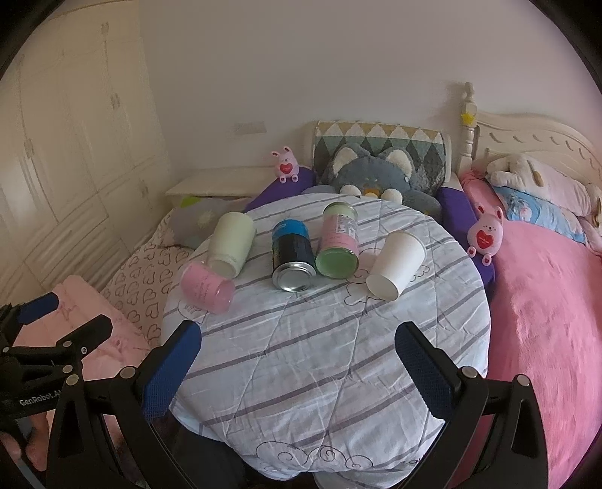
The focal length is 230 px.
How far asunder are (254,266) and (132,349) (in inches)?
22.10

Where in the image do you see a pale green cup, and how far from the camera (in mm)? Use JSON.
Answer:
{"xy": [231, 245], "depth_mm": 372}

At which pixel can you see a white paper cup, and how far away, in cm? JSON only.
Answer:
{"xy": [397, 263], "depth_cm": 29.7}

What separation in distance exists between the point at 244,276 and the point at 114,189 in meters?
1.75

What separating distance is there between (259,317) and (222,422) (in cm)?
15.8

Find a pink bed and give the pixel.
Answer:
[546, 320]

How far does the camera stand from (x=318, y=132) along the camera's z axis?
1077 mm

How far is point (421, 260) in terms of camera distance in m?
0.31

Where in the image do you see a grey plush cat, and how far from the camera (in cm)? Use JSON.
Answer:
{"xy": [373, 173], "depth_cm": 91.6}

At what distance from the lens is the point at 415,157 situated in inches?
36.04

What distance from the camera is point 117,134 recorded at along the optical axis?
1218 millimetres

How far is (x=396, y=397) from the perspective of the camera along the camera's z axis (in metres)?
0.21

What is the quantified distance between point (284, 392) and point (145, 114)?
2205 mm

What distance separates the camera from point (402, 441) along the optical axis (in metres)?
0.17

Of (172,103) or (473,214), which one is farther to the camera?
(172,103)

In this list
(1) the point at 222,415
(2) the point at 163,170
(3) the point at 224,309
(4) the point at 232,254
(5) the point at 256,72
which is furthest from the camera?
(2) the point at 163,170

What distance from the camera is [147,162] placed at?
5.178ft

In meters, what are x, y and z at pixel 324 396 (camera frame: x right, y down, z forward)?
(0.030, 0.156, 0.226)

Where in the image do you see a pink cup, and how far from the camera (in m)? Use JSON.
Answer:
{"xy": [207, 288], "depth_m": 0.309}

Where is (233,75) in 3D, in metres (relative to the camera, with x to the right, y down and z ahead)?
(-0.413, -1.184, 1.122)

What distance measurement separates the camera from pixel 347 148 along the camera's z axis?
98.5 cm

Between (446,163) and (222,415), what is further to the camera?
(446,163)

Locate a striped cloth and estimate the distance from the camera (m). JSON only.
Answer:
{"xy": [320, 357], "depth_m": 0.266}
